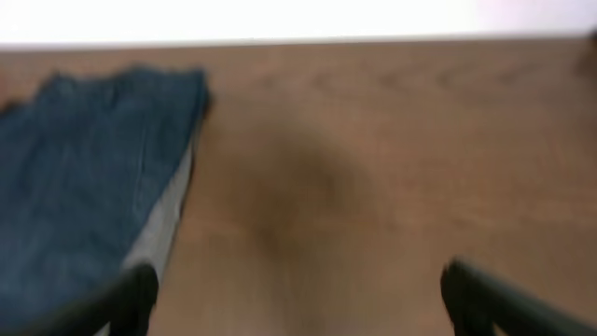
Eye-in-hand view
Could you check which is nearer to the camera, point (369, 270) or point (547, 99)?
Point (369, 270)
What is the direct line distance between point (181, 21) and point (547, 99) in metres?
0.613 m
Looking at this photo, what's the depth of point (268, 203) in metres?
0.392 m
Tell me how far into the scene point (155, 186) sits, measured from the camera. (Unit: metres)
0.367 m
Does point (75, 109) appear closer to the camera than point (181, 21) in this picture? Return a boolean.
True
What's the z-distance of point (222, 166) from the camera in metres?
0.418 m
